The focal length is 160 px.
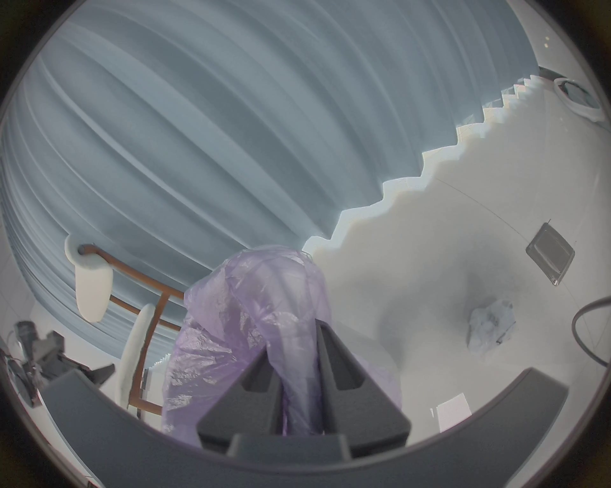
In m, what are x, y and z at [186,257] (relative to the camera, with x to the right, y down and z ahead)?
(-0.516, 0.056, 0.621)

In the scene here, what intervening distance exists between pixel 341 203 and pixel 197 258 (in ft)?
1.927

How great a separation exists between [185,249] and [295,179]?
46.7 centimetres

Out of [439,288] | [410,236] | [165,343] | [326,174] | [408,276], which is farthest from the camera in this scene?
[165,343]

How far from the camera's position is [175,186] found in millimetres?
381

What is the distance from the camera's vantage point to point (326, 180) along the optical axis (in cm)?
54.0

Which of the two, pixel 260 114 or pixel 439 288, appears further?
pixel 260 114

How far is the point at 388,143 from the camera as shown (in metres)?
0.433

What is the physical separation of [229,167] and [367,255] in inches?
20.19

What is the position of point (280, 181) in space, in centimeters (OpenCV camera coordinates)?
(-6.9, -17.8, 45.0)

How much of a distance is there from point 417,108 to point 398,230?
41.9 cm

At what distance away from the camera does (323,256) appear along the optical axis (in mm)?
636

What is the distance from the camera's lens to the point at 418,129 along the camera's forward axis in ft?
1.398

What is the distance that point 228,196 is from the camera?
483 mm

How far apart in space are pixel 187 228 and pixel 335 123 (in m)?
0.590

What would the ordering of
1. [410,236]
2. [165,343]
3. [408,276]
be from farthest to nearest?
[165,343] > [410,236] > [408,276]

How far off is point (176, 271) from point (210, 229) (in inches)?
9.99

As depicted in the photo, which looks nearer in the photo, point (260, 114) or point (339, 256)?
point (260, 114)

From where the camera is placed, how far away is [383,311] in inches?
14.75

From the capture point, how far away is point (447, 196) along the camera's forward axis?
0.395 meters

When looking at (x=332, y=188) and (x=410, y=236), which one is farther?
(x=332, y=188)

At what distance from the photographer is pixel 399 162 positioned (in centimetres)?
47.2

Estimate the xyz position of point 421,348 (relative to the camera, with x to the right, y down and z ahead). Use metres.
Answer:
(0.248, 0.222, 0.269)
